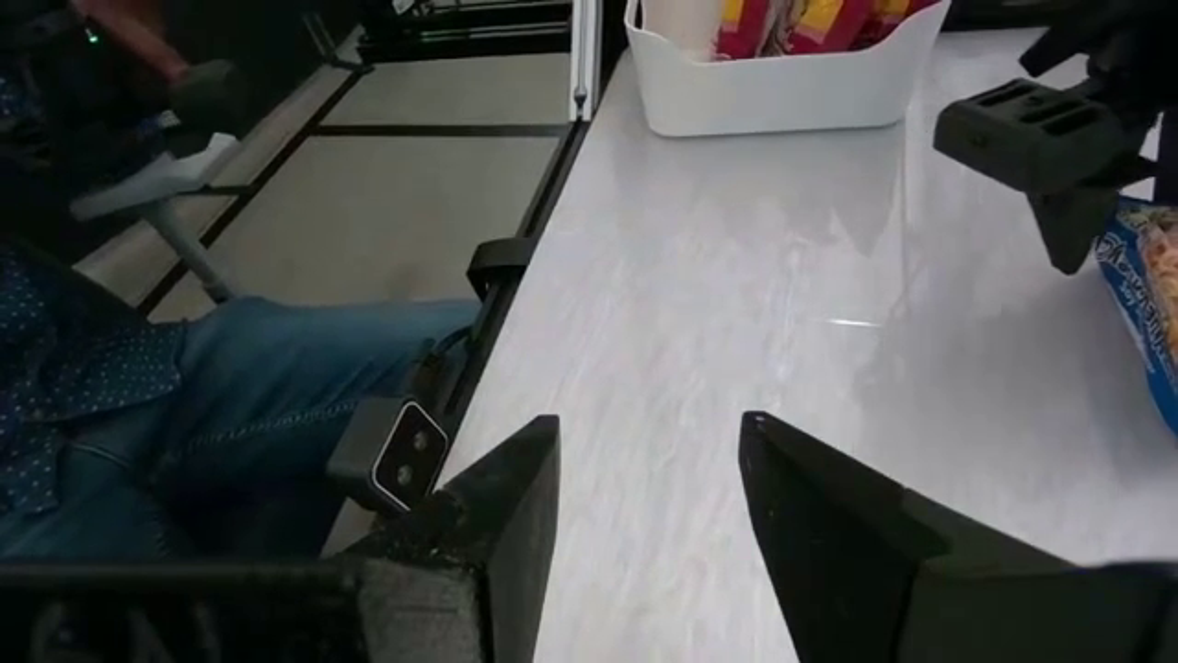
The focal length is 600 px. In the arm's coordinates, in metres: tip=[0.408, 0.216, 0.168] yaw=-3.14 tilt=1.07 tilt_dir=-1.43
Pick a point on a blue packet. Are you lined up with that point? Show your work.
Blue packet: at (1134, 251)
Spot straight below the gripper: (717, 643)
Gap right in the picture ≈ 0.207 m
Gap up in the picture ≈ 0.146 m
Picture right, in the arm's axes = (cos(yaw), sin(yaw)) = (cos(-3.14), sin(-3.14)) = (-1.000, -0.002)
Picture up, in the arm's axes = (-sin(yaw), cos(yaw)) = (0.002, -1.000)
Move = gap right × picture right + gap up × picture up = 0.207 × (-1.000, -0.002) + 0.146 × (0.002, -1.000) = (-0.207, -0.146) m
New position = tip + move = (0.408, 0.216) + (-0.207, -0.146) = (0.201, 0.070) m
Distance to move = √((-0.207)² + (-0.146)²) = 0.253 m
Lined up (within 0.02 m)? 0.253 ≥ 0.02, so no
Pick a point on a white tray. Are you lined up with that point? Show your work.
White tray: at (840, 91)
Spot straight below the gripper: (717, 643)
Gap right in the picture ≈ 0.119 m
Gap up in the picture ≈ 0.306 m
Picture right, in the arm's axes = (cos(yaw), sin(yaw)) = (cos(-3.14), sin(-3.14)) = (-1.000, -0.002)
Picture up, in the arm's axes = (-sin(yaw), cos(yaw)) = (0.002, -1.000)
Move = gap right × picture right + gap up × picture up = 0.119 × (-1.000, -0.002) + 0.306 × (0.002, -1.000) = (-0.118, -0.306) m
New position = tip + move = (0.408, 0.216) + (-0.118, -0.306) = (0.290, -0.090) m
Distance to move = √((-0.118)² + (-0.306)²) = 0.328 m
Lined up (within 0.02 m)? 0.328 ≥ 0.02, so no
